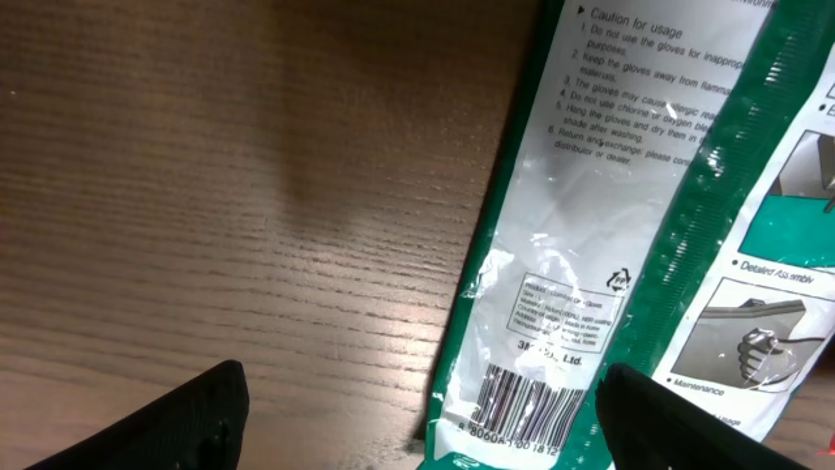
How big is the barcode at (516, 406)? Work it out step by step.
Real span ≈ 3.5 cm
Edge pixels: (478, 396), (571, 422)
Span in pixels = √((571 − 478)² + (422 − 396)²) = 97 px
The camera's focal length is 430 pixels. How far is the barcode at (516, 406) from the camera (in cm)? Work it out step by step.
Distance from the camera = focal length × real span / span in pixels = 430 × 3.5 / 97 = 15.5 cm
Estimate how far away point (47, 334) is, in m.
0.152
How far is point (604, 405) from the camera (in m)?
0.092
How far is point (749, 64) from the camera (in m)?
0.112
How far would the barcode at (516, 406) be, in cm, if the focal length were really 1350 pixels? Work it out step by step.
Distance from the camera = focal length × real span / span in pixels = 1350 × 3.5 / 97 = 48.7 cm
